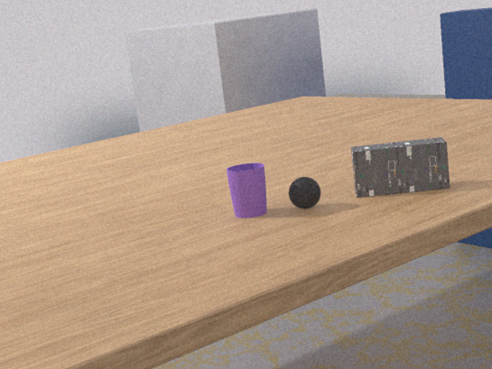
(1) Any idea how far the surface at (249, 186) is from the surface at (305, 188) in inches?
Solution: 3 inches
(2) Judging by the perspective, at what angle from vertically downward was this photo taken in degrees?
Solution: 78 degrees
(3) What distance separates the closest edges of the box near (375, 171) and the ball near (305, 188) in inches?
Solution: 2 inches
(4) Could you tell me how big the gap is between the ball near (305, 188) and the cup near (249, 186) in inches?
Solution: 1 inch
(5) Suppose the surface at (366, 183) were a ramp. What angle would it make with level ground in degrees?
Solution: 90 degrees
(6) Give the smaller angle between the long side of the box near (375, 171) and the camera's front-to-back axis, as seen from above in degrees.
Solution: 85 degrees
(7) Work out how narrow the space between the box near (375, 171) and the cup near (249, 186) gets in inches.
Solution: 5 inches
